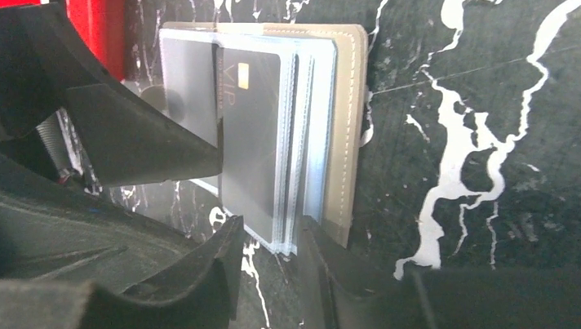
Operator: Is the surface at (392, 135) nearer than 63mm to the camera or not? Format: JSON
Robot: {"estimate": false}
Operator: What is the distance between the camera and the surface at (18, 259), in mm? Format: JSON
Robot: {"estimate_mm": 115}
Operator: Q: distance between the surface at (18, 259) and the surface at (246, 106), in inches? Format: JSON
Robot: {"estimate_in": 4.2}
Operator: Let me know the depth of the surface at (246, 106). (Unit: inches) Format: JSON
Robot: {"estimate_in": 6.6}
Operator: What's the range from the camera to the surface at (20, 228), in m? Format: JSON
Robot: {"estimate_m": 0.110}
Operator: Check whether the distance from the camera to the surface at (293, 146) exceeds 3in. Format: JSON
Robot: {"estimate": true}
